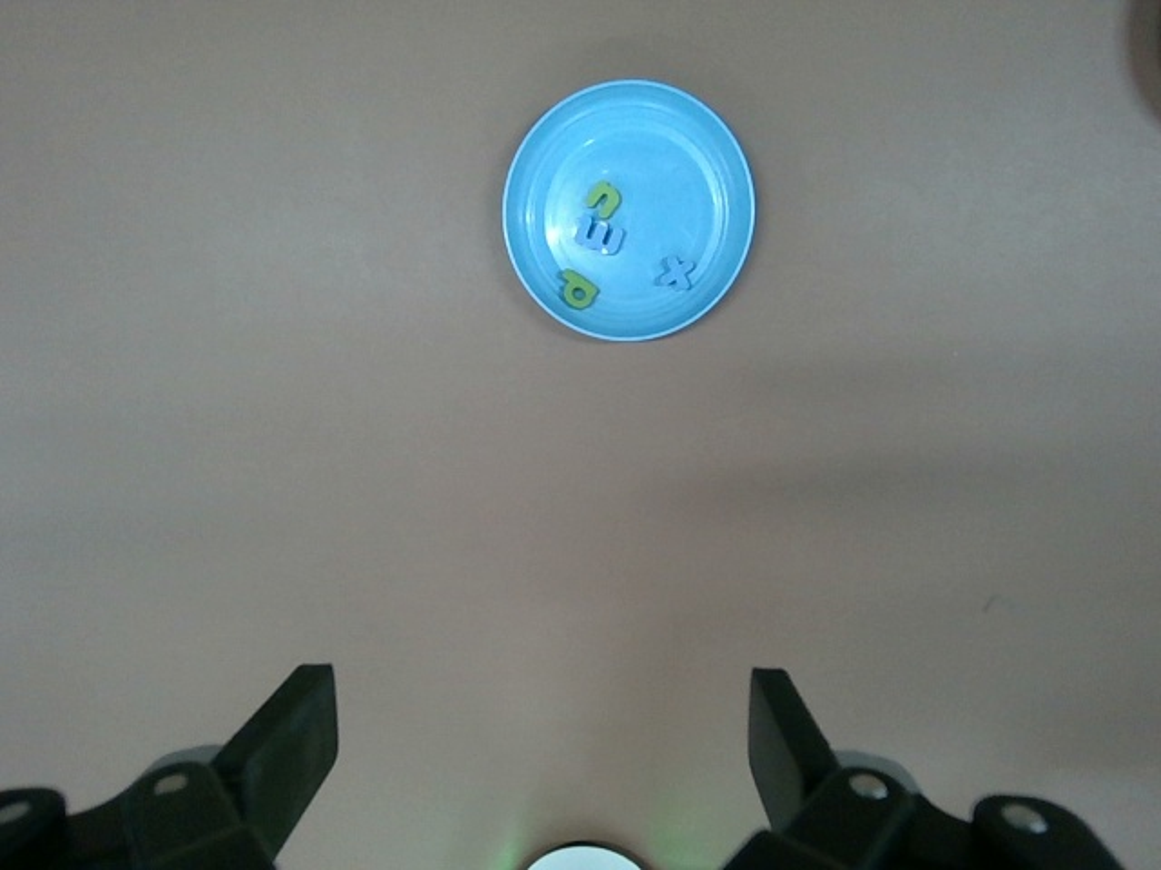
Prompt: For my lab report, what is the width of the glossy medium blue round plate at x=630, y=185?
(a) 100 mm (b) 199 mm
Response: b

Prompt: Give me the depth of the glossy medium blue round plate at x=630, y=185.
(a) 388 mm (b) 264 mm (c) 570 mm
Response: c

